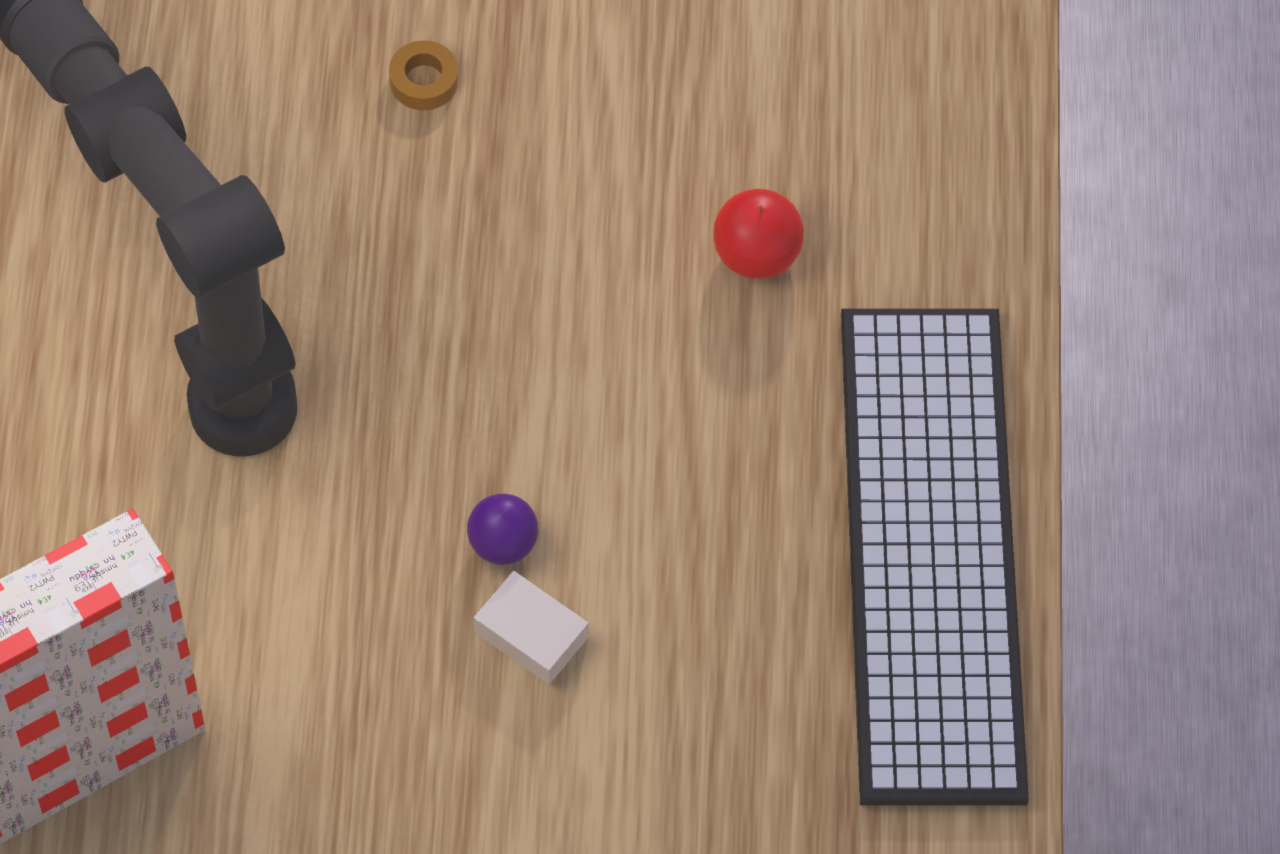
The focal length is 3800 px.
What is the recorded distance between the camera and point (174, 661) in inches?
111.19

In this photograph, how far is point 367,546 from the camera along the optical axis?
3.035 metres

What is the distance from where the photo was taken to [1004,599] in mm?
3008

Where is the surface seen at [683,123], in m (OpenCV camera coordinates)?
(0.037, -0.257, 3.223)

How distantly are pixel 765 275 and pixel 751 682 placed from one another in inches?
13.86

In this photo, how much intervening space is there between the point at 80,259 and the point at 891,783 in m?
0.806

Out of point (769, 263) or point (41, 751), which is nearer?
point (41, 751)

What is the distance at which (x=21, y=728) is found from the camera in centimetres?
276.8

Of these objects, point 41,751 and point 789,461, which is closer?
point 41,751

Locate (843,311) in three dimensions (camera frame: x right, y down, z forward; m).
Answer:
(0.167, -0.095, 3.128)

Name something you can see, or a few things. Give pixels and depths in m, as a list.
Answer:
- keyboard (932,559): 3.026 m

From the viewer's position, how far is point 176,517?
3043 mm

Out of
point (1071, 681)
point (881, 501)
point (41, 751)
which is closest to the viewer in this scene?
point (41, 751)

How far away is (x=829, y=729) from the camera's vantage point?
2.972 m

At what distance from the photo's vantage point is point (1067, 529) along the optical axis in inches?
157.33

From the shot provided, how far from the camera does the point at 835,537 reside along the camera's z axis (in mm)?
3048

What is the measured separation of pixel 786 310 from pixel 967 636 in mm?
331

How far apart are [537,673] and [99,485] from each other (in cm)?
39.0
